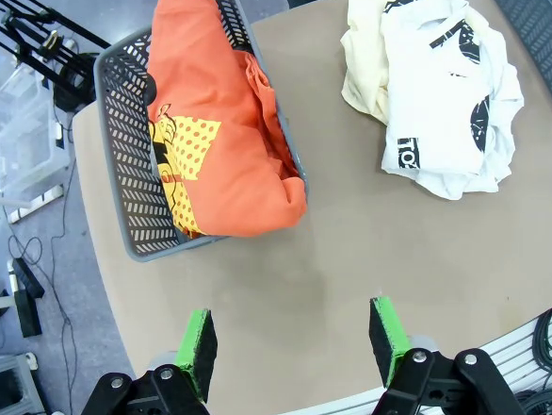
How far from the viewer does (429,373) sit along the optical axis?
0.286ft

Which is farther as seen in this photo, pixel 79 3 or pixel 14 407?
pixel 79 3

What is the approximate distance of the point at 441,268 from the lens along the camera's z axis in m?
0.428

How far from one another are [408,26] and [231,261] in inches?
16.10

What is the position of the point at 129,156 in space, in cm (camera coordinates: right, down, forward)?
(-20.1, -7.1, 43.5)

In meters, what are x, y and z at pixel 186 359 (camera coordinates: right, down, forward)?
(-0.030, 0.051, 0.104)

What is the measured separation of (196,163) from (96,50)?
1.823 meters

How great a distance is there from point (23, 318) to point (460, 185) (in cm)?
212.6

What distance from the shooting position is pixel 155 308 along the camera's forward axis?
496 mm

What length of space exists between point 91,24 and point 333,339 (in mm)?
2184

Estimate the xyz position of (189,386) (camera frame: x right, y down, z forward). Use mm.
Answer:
(-26, 54, 91)

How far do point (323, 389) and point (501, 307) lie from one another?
0.288m

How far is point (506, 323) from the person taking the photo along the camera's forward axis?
40.2 cm

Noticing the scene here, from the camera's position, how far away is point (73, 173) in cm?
156.9

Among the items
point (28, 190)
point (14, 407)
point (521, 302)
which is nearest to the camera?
point (521, 302)

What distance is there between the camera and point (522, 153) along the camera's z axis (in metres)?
0.416

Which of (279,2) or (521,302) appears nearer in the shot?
(521,302)

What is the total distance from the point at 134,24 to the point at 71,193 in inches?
38.99

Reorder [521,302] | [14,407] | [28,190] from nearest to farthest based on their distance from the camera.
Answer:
[521,302] → [14,407] → [28,190]

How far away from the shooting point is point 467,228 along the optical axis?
0.425 metres

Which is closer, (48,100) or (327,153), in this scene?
(327,153)

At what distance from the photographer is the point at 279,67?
493 millimetres

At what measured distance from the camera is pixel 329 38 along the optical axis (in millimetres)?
484
